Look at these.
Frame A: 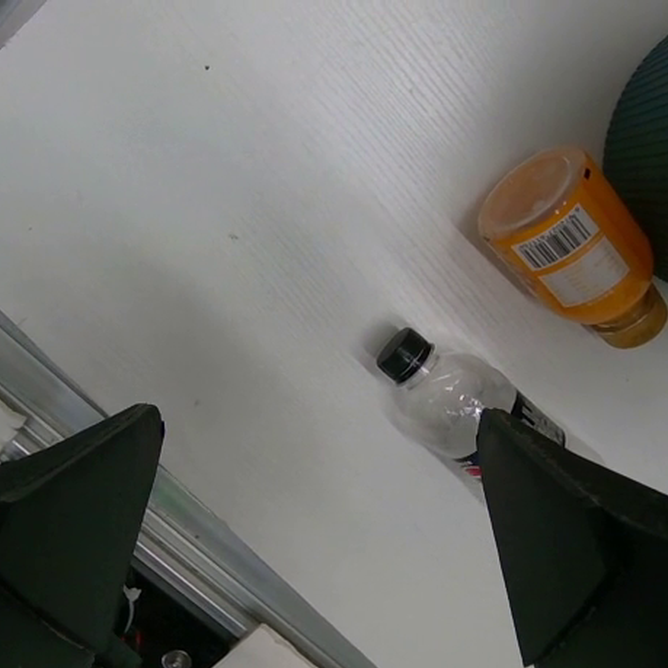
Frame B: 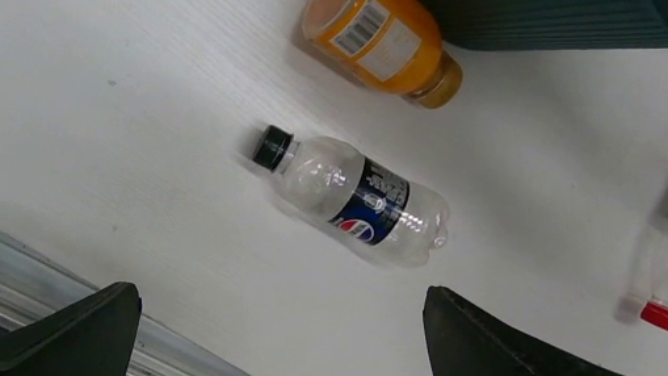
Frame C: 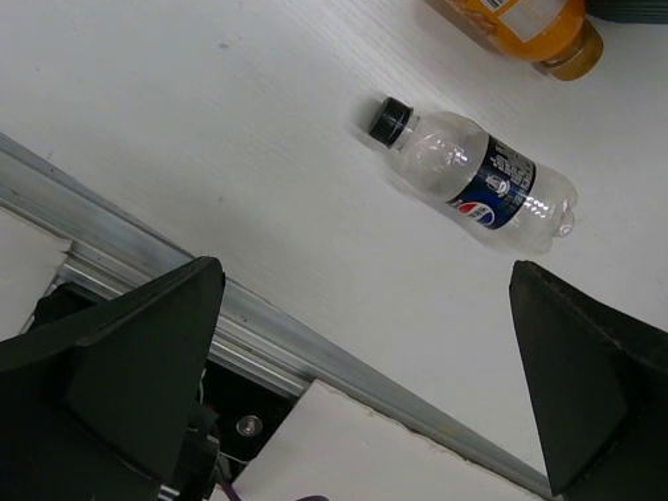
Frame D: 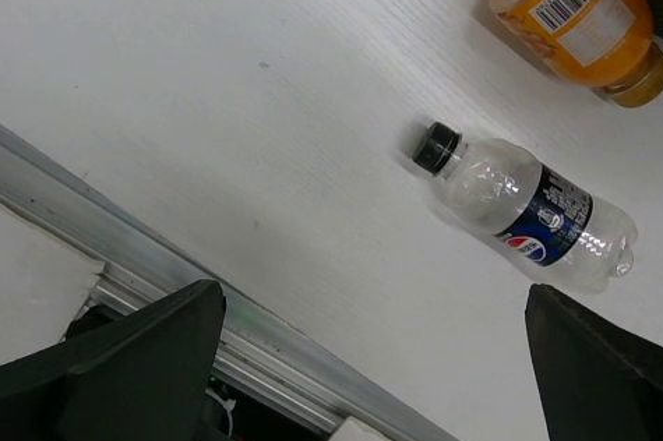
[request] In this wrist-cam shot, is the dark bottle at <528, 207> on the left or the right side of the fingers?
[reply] right
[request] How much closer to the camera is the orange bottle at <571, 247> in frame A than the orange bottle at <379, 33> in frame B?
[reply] 5 cm
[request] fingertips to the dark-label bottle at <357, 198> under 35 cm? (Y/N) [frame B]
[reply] Y
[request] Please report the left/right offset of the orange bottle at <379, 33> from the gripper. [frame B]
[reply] 6 cm right
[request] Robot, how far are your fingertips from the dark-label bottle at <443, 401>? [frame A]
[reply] 19 cm
